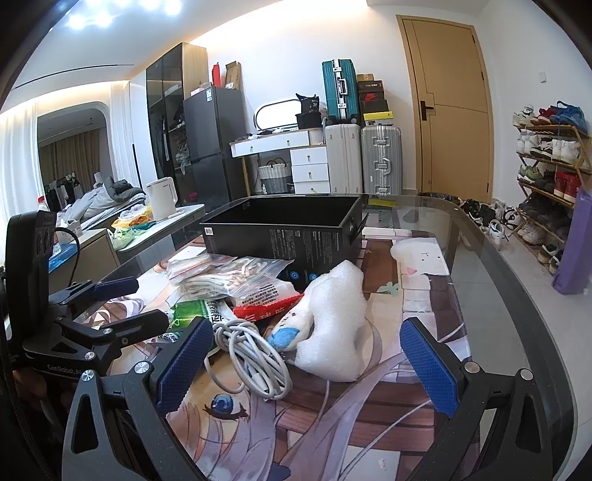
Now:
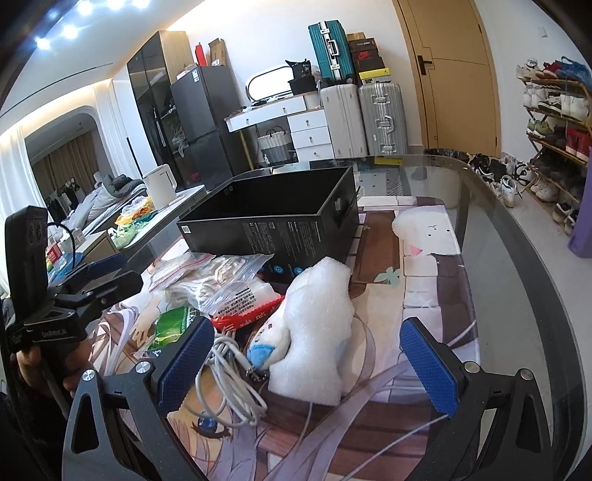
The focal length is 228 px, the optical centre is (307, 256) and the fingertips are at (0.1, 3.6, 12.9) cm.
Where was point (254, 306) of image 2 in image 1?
[277, 299]
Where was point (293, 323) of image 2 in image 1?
[318, 310]
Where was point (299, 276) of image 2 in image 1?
[317, 279]
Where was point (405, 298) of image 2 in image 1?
[404, 305]
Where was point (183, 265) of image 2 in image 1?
[205, 262]
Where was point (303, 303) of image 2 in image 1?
[329, 292]
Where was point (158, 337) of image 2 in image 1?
[178, 319]
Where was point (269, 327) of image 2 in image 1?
[293, 315]
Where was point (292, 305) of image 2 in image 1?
[317, 296]
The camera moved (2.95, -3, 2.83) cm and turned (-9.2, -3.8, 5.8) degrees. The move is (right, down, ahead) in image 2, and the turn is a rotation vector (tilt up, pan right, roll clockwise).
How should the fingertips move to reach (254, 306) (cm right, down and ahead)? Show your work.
In image 1: (277, 299)
Lens distortion: small
Corrected for the turn = (277, 299) rotated by (9.2, 3.8, -5.8) degrees = (295, 264)
Parallax in y = 264 - 306 = -42 px
Pixels from centre = 264 - 256 = 8 px
Depth = (focal length * move down - pixels from centre * move ahead) / parallax = (228 * (-3) - 8 * 2.83) / (-42) = (-684 - 22.64) / (-42) = -706.64 / (-42) = 16.8 cm
Right of the camera = (x - centre x) * depth / focal length = (254 - 307) * 16.8 / 228 = -3.9 cm
Down from the camera = (y - centre y) * depth / focal length = (306 - 256) * 16.8 / 228 = 3.7 cm
Offset = (right, down, depth) - fingertips = (-3.9, 3.7, 16.8) - (0.1, 3.6, 12.9) = (-4.0, 0.1, 3.9) cm
If I closed now, would that point be between the fingertips? no
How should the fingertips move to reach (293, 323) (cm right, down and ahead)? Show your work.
In image 1: (318, 310)
Lens distortion: small
Corrected for the turn = (318, 310) rotated by (9.2, 3.8, -5.8) degrees = (336, 271)
Parallax in y = 271 - 323 = -52 px
Pixels from centre = 271 - 256 = 15 px
Depth = (focal length * move down - pixels from centre * move ahead) / parallax = (228 * (-3) - 15 * 2.83) / (-52) = (-684 - 42.45) / (-52) = -726.45 / (-52) = 14.0 cm
Right of the camera: about -0.9 cm
Down from the camera: about 4.3 cm
Offset = (right, down, depth) - fingertips = (-0.9, 4.3, 14.0) - (0.1, 3.6, 12.9) = (-1.0, 0.7, 1.1) cm
If I closed now, would that point be between the fingertips? maybe
